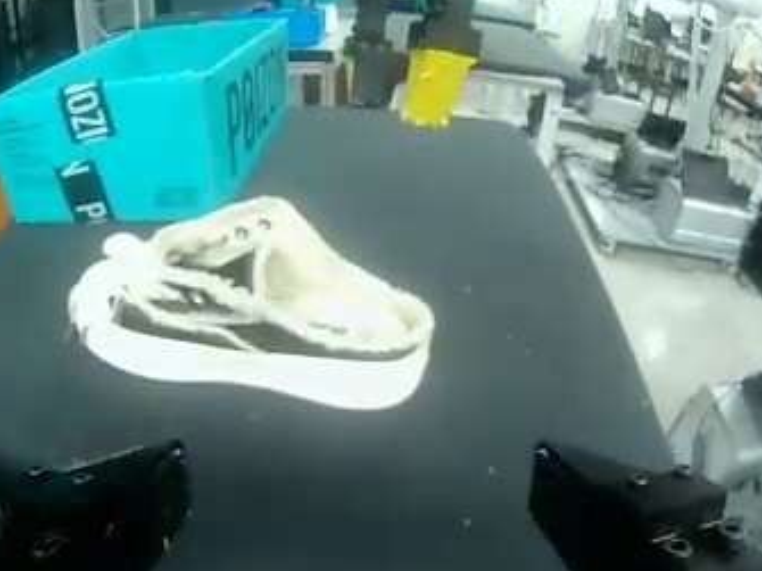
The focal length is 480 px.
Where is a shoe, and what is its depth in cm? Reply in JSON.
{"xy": [235, 299], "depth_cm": 25.4}
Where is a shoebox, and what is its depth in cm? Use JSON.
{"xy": [148, 128], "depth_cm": 41.4}
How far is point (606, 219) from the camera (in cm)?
183.7
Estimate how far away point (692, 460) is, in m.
0.818
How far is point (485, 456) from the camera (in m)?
0.276
